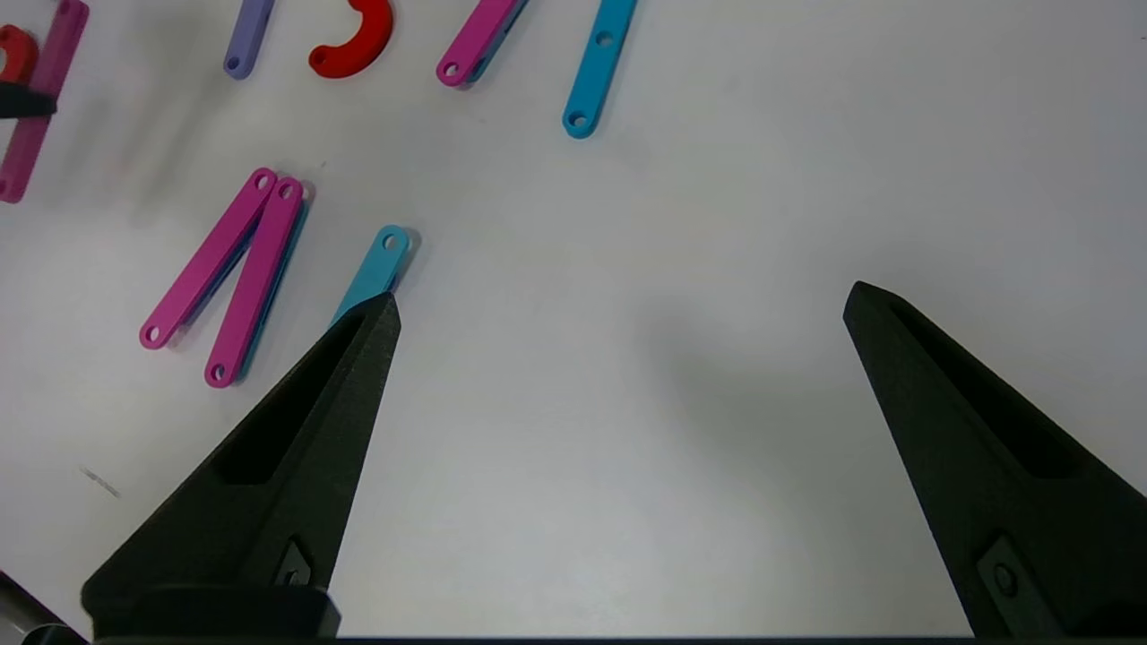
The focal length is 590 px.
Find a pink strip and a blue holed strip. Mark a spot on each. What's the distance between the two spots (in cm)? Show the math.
Pink strip: pixel (280, 213), depth ≈ 34.2 cm
Blue holed strip: pixel (607, 30), depth ≈ 32.3 cm
Gap in the image plane ≈ 21.5 cm
Depth gap = 34.2 - 32.3 = 1.9 cm
Straight-line distance = √(gap in the image plane² + depth gap²) = √(21.5² + 1.9²) = 21.6 cm
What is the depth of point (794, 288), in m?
0.277
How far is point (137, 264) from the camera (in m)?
0.377
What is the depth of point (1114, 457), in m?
0.233
